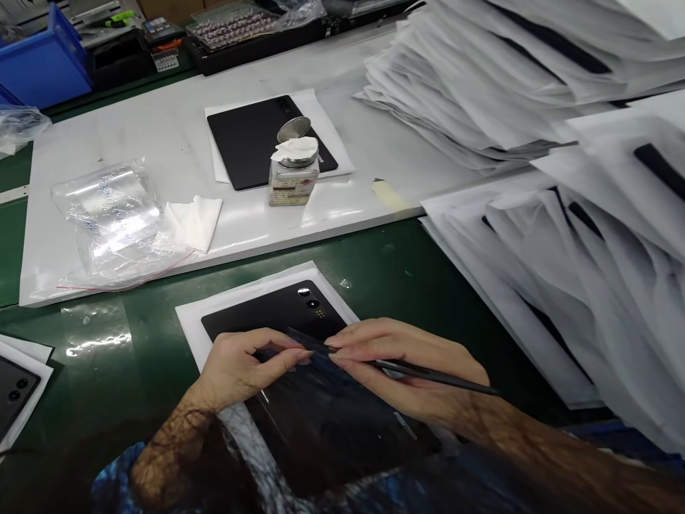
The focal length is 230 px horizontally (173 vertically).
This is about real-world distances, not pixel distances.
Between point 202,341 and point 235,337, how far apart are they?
3.27 inches

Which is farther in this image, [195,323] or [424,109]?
[424,109]

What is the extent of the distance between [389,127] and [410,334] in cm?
40.9

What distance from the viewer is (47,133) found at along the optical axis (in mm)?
261

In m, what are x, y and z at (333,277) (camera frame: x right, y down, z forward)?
(-0.011, 0.038, 0.365)

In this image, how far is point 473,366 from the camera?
0.208 m

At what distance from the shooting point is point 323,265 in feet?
1.174

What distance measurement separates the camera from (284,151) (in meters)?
0.234

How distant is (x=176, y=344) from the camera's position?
10.13 inches

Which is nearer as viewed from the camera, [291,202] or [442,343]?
[442,343]

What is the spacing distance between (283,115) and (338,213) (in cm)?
25.8

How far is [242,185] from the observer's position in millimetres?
325

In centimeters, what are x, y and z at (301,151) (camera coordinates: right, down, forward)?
(-3.4, -13.6, 23.6)

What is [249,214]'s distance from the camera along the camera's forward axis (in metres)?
0.321

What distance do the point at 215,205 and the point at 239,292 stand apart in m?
0.169

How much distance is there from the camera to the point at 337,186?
1.220ft

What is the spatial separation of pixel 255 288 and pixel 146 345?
0.608ft

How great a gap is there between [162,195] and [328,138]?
281mm

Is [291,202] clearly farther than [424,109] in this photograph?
No

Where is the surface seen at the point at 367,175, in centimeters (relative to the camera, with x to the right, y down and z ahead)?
(3.2, -15.2, 38.8)

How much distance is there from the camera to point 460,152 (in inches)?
16.82
